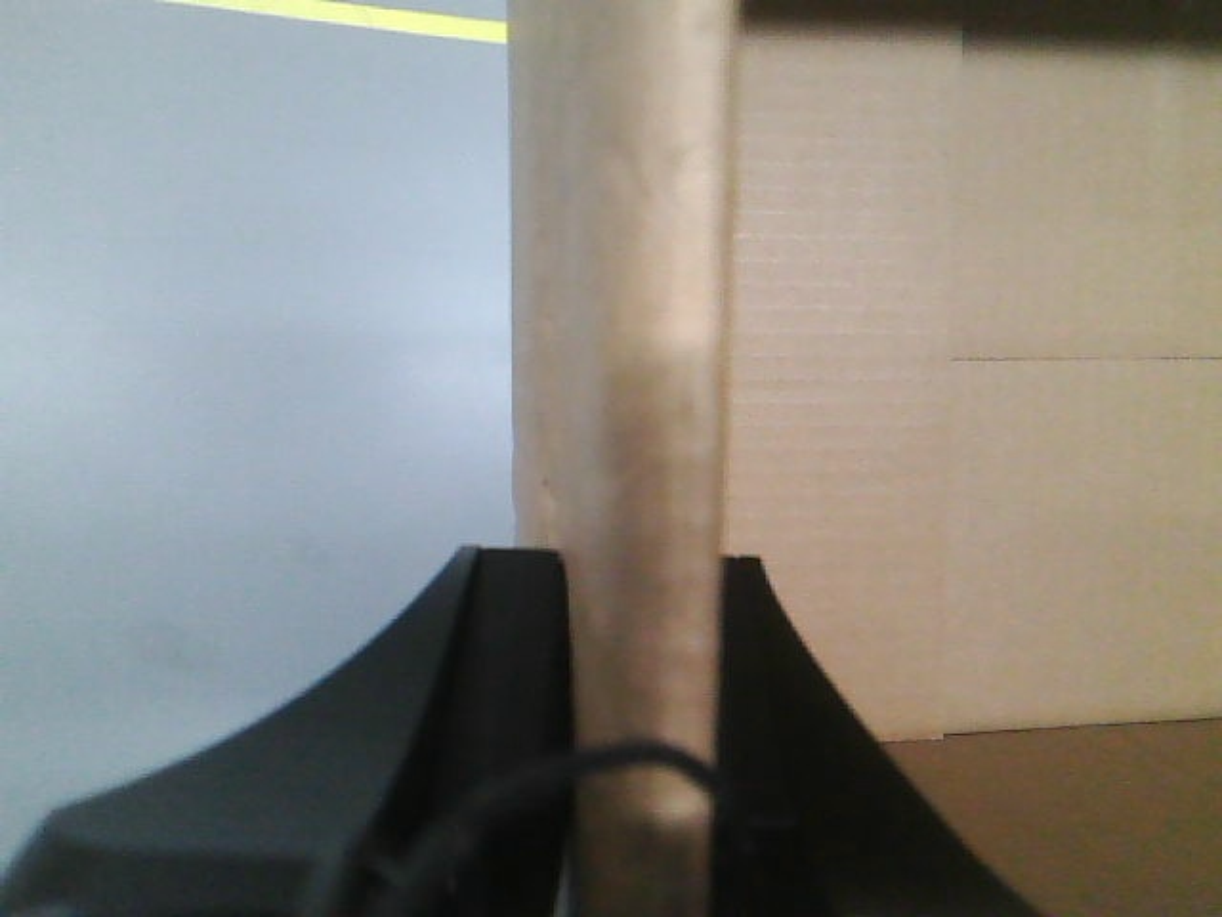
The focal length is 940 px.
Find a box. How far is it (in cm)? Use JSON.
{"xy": [955, 383], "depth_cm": 32.2}
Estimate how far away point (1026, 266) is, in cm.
32.5
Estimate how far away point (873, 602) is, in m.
0.316
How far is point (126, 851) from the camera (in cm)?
5.6
